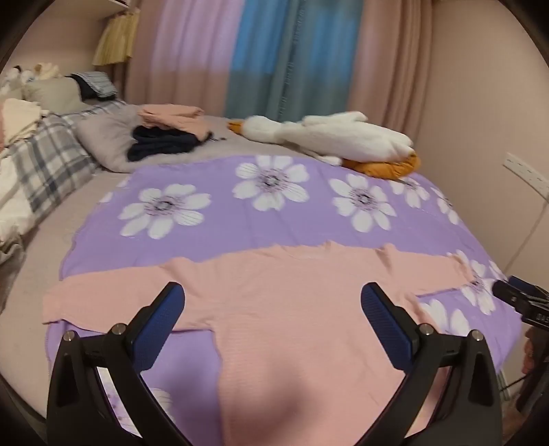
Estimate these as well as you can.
(1) In this picture, how far from the camera is the spot at pixel x=299, y=120 in cm? A rough figure will do. Write numbers in words.
Solution: one hundred thirty centimetres
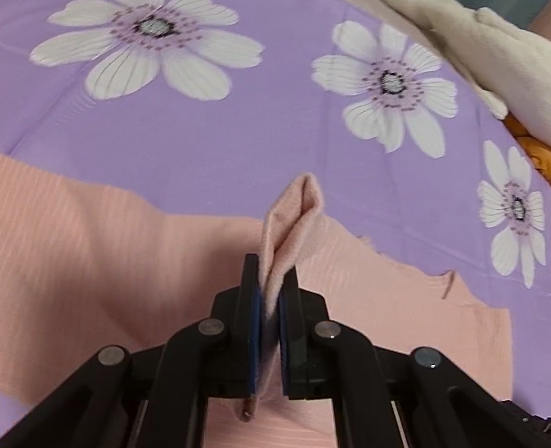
(2) In this picture, how far from the camera is the spot at pixel x=375, y=201 in cm? A rough figure will do. Write numbers in words.
Solution: thirty-one centimetres
